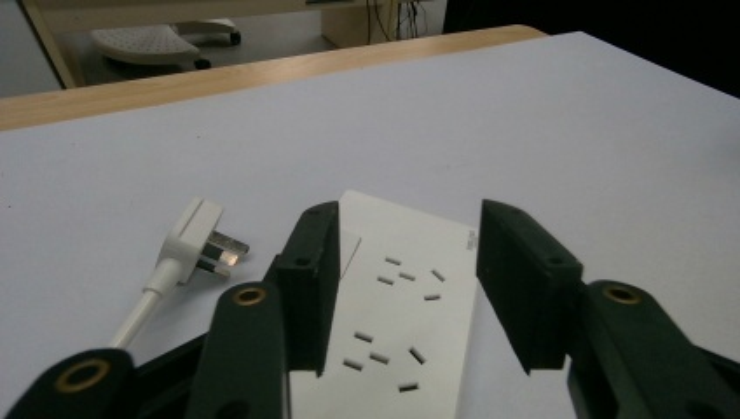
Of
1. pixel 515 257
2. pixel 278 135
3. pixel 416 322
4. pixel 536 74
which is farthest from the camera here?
pixel 536 74

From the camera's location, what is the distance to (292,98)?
341mm

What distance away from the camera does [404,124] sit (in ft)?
1.078

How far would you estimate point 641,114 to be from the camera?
396mm

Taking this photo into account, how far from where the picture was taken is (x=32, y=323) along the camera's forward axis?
171mm

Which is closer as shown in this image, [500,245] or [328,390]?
[500,245]

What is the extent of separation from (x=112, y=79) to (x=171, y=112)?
4.730 ft

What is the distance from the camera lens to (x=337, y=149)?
293 mm

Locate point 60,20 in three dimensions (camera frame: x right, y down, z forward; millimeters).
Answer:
(-838, -514, 1020)

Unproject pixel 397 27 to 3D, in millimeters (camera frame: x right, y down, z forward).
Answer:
(124, -790, 1635)

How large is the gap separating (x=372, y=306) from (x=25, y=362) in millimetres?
149

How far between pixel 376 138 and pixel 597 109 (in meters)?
0.254

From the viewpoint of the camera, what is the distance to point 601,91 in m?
0.428

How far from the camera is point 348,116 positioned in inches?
12.98

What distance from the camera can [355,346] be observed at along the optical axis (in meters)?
0.155

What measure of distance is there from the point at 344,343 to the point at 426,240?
73mm

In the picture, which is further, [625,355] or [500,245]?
[500,245]

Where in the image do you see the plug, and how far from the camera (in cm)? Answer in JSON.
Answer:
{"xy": [196, 240], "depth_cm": 17.7}
